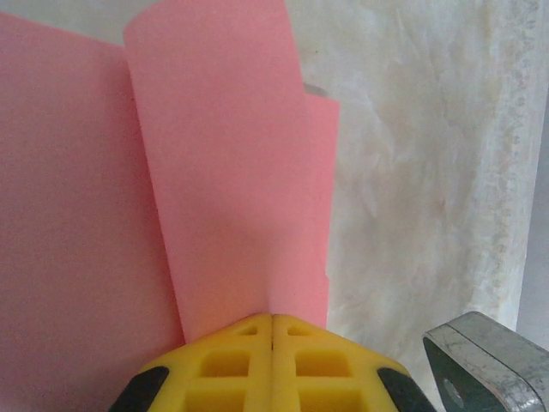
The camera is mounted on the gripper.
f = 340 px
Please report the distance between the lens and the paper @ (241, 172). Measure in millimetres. The paper @ (241, 172) sits about 76 mm away.
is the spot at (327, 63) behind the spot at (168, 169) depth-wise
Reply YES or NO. YES
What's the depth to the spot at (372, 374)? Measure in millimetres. The spot at (372, 374) sits about 62 mm away.
